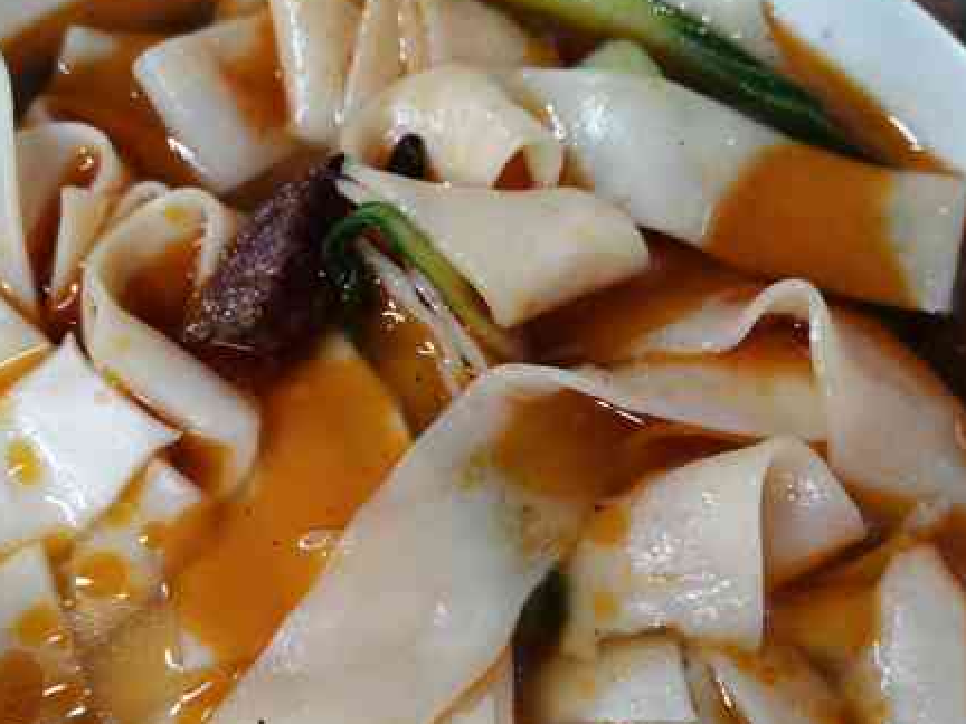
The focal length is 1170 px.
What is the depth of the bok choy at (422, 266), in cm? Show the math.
Endpoints: (333, 259), (516, 341)
Actual size ≈ 3.2 cm
Apparent size = √((516 - 333)² + (341 - 259)²) = 201 px
Distance = focal length × actual size / apparent size = 1170 × 3.2 / 201 = 18.6 cm
